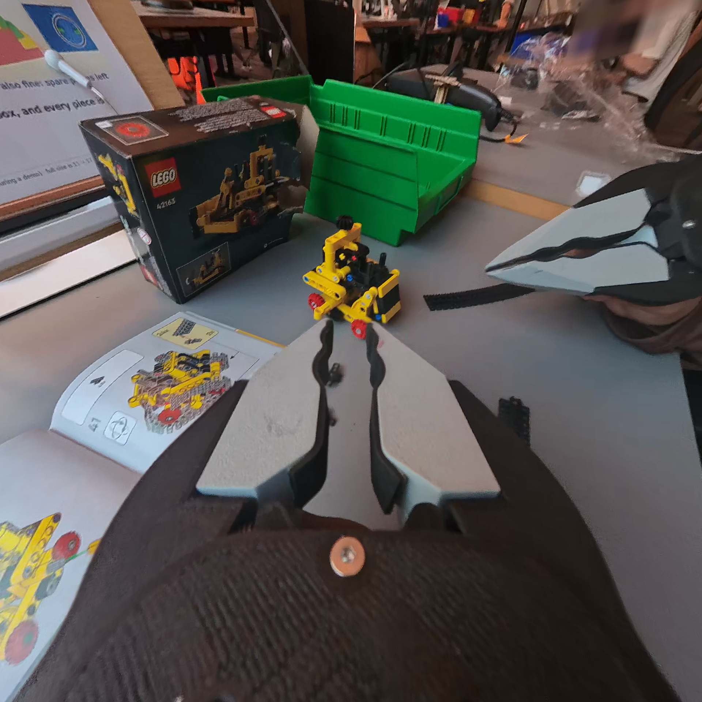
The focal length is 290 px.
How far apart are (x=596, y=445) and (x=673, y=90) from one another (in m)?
3.189

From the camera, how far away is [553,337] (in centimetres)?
26.8

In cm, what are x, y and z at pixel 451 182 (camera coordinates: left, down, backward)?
(-12.2, -20.4, -35.7)

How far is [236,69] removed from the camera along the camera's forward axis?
340.8 cm

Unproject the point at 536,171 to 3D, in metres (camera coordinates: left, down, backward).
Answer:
(-0.301, -0.292, -0.479)

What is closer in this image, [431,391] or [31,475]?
[431,391]

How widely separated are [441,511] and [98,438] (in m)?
0.201

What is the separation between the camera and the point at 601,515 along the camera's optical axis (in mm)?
173

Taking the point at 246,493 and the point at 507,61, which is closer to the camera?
the point at 246,493

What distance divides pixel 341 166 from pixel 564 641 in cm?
35.9

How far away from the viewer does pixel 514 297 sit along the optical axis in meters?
0.301

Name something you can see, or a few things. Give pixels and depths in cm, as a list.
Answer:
- grey table (532,380): 23.4 cm
- open instruction booklet (152,380): 18.9 cm
- poster board (45,95): 19.7 cm
- green bin (387,163): 28.1 cm

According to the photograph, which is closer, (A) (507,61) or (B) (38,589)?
(B) (38,589)

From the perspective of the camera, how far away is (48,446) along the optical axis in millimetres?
165

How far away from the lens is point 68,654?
0.140 ft

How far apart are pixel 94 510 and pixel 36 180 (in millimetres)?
215

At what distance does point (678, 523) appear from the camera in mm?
173

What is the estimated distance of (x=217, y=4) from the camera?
3.277 meters
